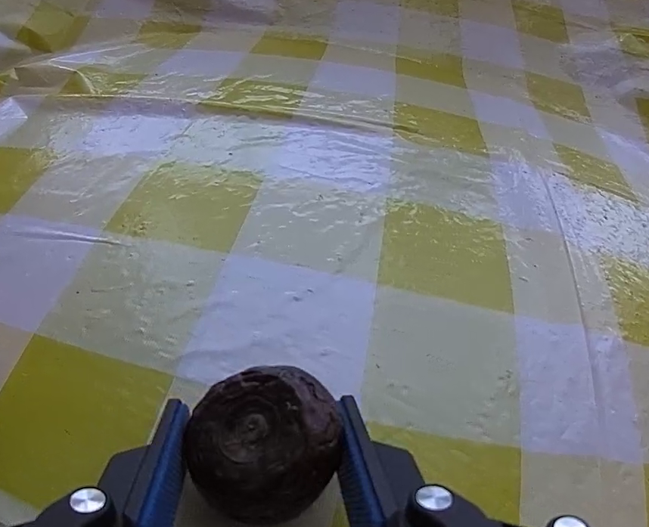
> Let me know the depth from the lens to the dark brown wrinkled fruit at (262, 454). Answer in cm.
Maybe 9.4 cm.
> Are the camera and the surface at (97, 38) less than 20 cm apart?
No
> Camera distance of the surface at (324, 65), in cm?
Around 32.6 cm.
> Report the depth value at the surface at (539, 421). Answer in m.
The camera is 0.140 m from the surface at (539, 421).
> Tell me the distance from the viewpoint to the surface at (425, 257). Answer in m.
About 0.187 m.
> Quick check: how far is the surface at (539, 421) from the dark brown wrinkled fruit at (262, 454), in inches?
Close to 3.9 in.
